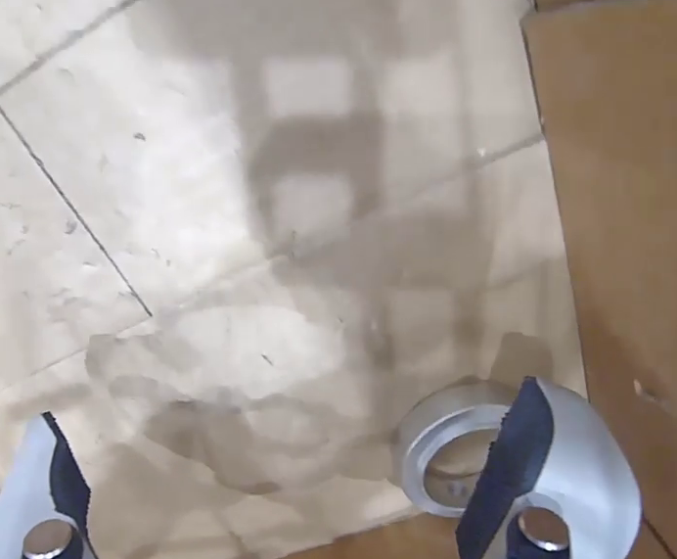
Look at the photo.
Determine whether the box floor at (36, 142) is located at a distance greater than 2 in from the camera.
yes
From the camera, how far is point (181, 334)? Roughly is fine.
0.14 m.
